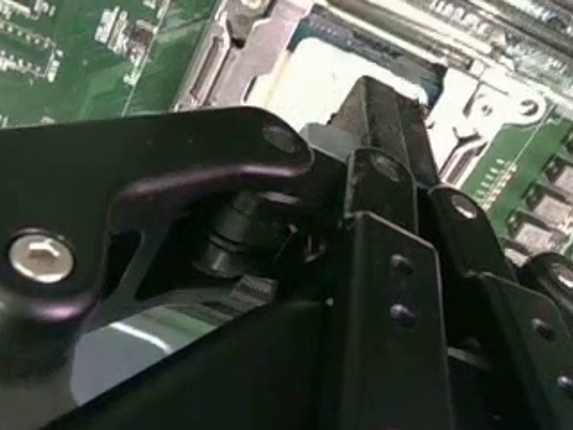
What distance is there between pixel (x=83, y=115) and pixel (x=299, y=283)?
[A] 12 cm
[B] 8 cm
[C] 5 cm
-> A
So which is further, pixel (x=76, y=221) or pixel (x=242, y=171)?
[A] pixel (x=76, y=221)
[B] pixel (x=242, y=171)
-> B
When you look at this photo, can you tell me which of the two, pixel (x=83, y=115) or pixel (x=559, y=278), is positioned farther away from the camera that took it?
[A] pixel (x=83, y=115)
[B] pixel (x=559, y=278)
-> A
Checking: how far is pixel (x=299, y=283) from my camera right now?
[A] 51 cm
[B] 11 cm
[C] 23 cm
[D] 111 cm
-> B
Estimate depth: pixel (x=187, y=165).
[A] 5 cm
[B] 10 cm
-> B
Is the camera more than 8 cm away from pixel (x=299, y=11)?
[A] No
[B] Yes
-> B
